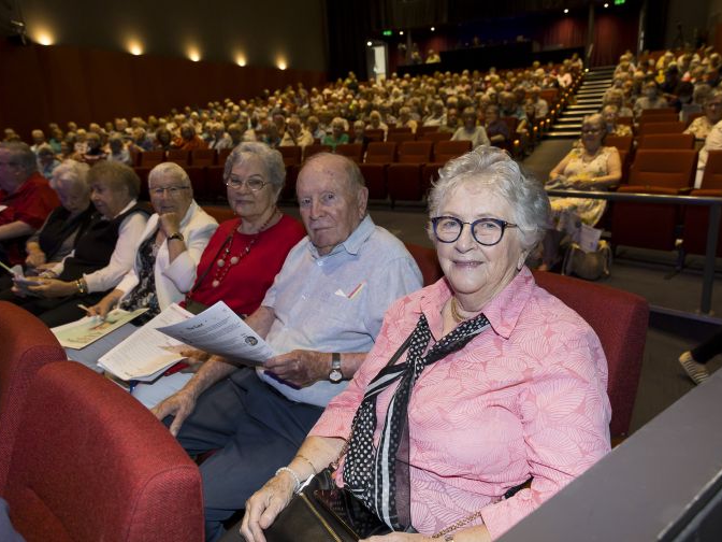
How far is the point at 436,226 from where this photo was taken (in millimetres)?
1252

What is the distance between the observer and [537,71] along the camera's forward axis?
13190 millimetres

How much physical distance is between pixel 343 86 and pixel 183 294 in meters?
15.9

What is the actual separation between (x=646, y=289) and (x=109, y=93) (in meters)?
15.9

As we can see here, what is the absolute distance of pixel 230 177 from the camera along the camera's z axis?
2.22m

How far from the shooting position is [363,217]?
1.86 m

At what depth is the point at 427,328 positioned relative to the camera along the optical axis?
4.15 ft

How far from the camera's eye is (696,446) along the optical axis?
52 centimetres

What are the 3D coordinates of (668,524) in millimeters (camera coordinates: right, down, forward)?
(260, 214, 433)

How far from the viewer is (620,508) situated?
46 centimetres

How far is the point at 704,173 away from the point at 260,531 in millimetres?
4225

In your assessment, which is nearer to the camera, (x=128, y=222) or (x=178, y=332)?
(x=178, y=332)

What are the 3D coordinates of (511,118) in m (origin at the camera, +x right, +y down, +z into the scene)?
(2.38, -2.39, 8.09)

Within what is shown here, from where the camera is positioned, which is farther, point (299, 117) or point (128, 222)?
point (299, 117)

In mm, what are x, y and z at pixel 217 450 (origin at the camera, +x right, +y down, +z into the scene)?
(-487, 607, 1750)

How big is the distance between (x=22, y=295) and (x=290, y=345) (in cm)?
201

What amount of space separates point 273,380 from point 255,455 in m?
0.24

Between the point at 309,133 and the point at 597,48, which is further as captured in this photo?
the point at 597,48

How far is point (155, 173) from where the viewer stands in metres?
2.48

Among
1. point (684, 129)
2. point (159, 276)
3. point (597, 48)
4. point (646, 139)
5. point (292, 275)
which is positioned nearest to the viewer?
point (292, 275)

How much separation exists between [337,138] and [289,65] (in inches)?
566

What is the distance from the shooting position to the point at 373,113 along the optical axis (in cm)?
978

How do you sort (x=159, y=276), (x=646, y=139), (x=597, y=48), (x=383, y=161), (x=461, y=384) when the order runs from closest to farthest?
(x=461, y=384) < (x=159, y=276) < (x=646, y=139) < (x=383, y=161) < (x=597, y=48)
